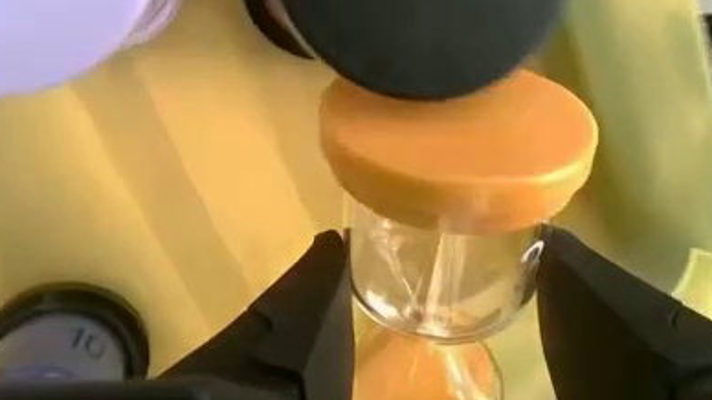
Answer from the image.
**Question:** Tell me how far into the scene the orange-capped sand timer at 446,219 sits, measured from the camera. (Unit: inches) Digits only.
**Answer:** 3.0

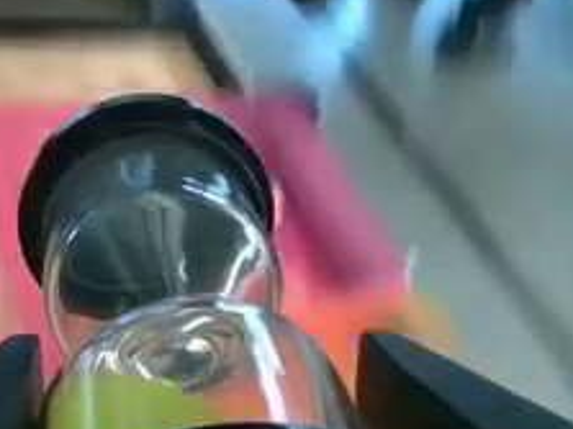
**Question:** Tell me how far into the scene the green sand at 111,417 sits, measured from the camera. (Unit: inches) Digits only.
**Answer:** 3.0

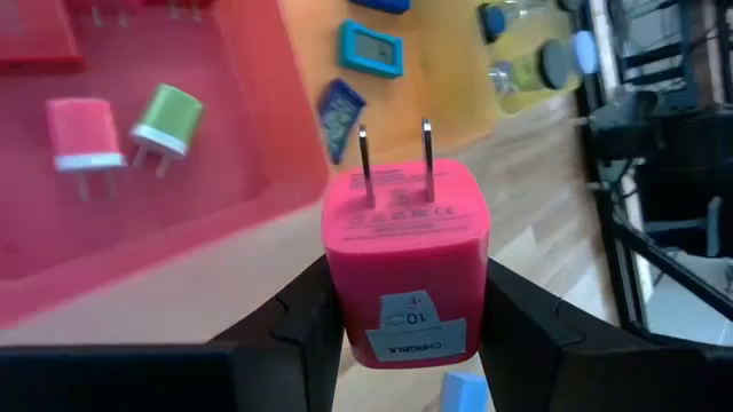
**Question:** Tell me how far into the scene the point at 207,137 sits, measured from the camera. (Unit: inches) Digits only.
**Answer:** 9.9

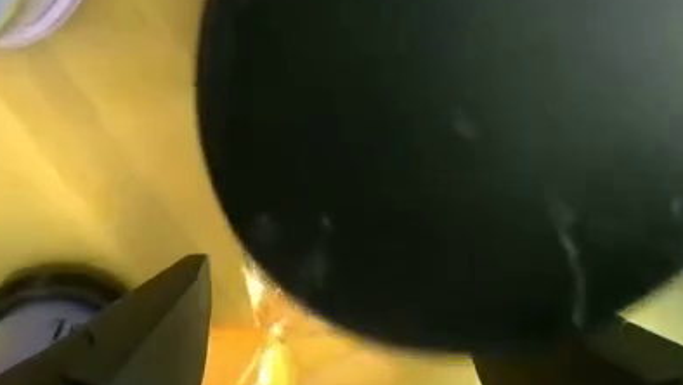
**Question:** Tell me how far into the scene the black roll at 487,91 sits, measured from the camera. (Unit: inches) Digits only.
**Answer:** 1.8

